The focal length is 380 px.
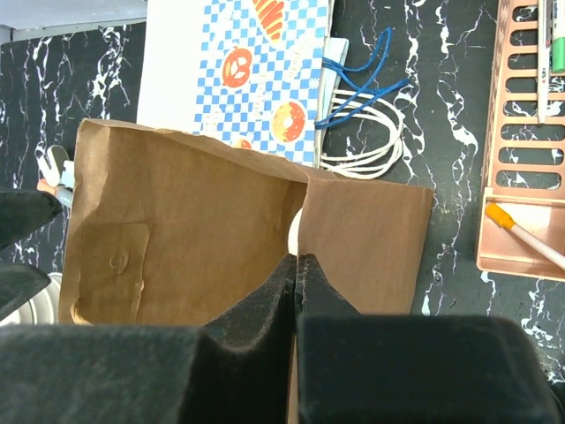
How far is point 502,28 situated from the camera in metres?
0.365

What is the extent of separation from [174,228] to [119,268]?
0.122 feet

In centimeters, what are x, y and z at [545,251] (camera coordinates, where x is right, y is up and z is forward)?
(22.5, -3.4, 30.6)

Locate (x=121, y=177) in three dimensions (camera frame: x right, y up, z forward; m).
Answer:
(-0.079, 0.017, 0.196)

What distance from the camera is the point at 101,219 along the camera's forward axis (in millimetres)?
193

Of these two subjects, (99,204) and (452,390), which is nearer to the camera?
(452,390)

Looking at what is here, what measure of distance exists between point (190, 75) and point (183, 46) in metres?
0.042

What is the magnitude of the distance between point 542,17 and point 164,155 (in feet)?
1.243

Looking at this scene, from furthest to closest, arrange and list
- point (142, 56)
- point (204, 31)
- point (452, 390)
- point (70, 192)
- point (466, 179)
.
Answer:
1. point (70, 192)
2. point (142, 56)
3. point (204, 31)
4. point (466, 179)
5. point (452, 390)

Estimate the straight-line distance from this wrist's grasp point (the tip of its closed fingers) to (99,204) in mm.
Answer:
103

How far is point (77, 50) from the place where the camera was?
64.7 cm

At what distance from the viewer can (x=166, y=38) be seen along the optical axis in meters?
0.540

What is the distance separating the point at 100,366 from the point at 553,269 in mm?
380

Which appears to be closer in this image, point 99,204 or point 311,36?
point 99,204

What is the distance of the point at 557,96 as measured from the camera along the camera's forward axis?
34.9 cm

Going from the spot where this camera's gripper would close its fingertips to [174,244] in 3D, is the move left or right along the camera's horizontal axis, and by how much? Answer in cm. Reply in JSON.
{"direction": "left", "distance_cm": 6.9}

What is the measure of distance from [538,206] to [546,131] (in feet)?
0.247

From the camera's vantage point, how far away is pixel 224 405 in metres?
0.044

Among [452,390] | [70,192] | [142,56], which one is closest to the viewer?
[452,390]

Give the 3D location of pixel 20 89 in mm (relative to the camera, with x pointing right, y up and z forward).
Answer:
(-455, 213, 707)

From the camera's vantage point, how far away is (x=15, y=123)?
2.340 feet

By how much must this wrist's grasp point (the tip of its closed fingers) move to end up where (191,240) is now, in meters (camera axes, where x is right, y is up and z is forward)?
(-0.061, 0.001, 0.092)

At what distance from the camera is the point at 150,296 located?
22.8cm

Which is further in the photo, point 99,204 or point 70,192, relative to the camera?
point 70,192

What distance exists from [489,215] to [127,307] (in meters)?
0.328

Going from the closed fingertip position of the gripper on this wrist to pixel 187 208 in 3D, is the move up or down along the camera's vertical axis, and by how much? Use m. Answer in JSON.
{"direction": "up", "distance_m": 0.021}

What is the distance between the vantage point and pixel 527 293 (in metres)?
0.364
